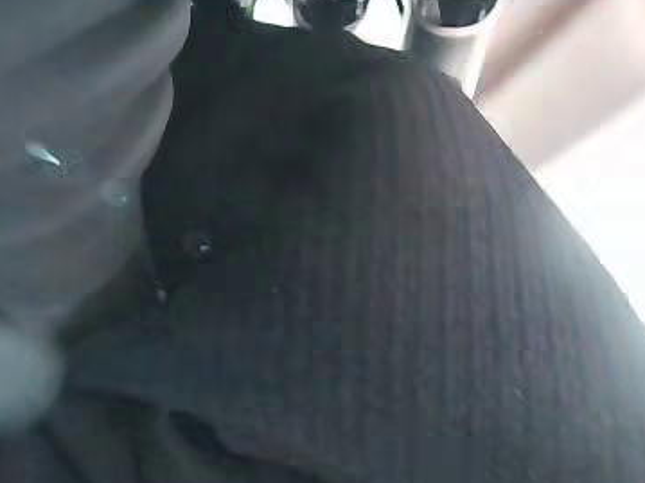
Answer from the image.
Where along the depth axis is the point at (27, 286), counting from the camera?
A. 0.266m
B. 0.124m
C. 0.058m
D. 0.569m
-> C. 0.058m
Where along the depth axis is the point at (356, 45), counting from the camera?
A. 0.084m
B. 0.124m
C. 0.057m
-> A. 0.084m
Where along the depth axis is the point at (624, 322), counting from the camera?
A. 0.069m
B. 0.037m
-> A. 0.069m
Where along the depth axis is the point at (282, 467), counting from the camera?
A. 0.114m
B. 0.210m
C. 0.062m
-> C. 0.062m
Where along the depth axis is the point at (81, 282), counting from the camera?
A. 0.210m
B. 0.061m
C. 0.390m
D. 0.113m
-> B. 0.061m
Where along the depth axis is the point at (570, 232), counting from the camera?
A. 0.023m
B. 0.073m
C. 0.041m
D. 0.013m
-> B. 0.073m
